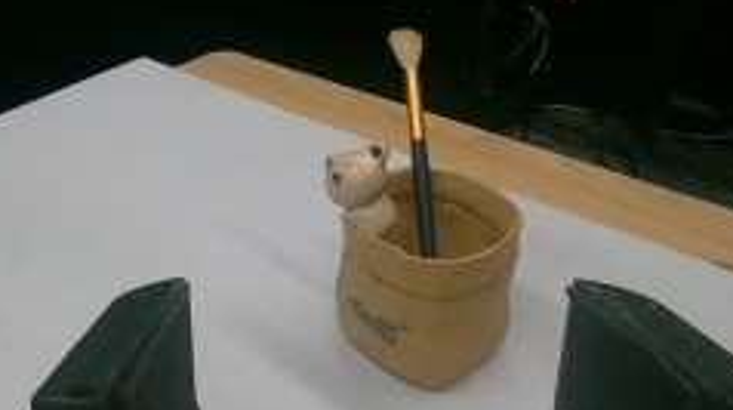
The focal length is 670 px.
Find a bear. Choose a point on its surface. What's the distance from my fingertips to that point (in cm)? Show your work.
Where the fingertips would meet: at (371, 353), depth ≈ 11.2 cm
Bear: at (358, 168), depth ≈ 28.0 cm
Forward = object depth - fingertip depth = 28.0 - 11.2 = 16.8 cm
Right of the fingertips ≈ 0.8 cm
Down from the fingertips ≈ -6.5 cm
Total distance = √(forward² + right² + down²) = √(16.8² + 0.8² + (-6.5)²) = 18.0 cm
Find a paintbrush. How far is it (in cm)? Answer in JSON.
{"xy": [404, 38], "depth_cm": 31.6}
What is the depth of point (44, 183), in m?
0.492
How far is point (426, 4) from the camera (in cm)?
163.2
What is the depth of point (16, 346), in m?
0.360
